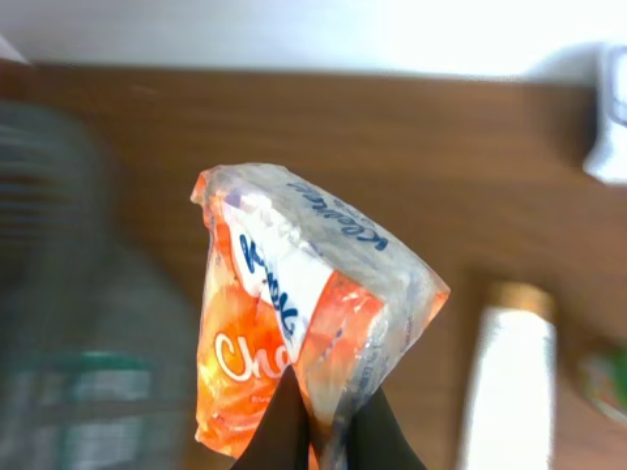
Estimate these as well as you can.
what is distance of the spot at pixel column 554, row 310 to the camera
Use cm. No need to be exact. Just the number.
43
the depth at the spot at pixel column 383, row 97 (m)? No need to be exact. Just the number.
0.54
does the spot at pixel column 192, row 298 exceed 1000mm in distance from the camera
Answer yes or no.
No.
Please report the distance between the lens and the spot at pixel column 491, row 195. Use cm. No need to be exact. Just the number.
48
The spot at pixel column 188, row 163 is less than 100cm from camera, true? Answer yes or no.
Yes.
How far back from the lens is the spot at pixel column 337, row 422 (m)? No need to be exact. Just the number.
0.07
